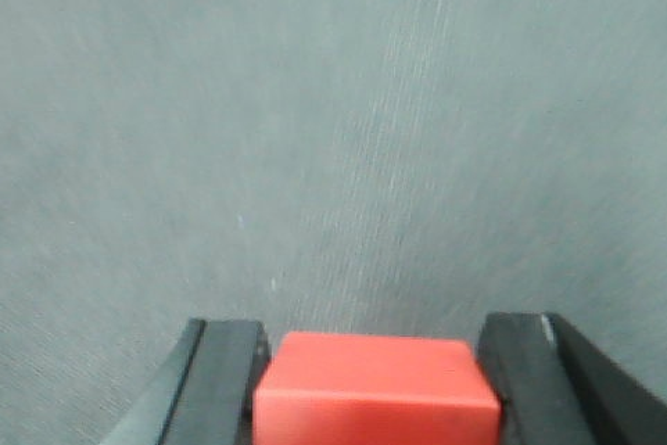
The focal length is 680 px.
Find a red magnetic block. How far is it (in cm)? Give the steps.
Location: (376, 427)
Opposite edges: (254, 432), (497, 432)
Span in pixels = 497 - 254 = 243 px
Real span: about 3.2 cm
Distance from the camera = focal length * real span / span in pixels = 680 * 3.2 / 243 = 9.0 cm
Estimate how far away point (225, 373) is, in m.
0.09
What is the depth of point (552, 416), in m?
0.09
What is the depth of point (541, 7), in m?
0.33
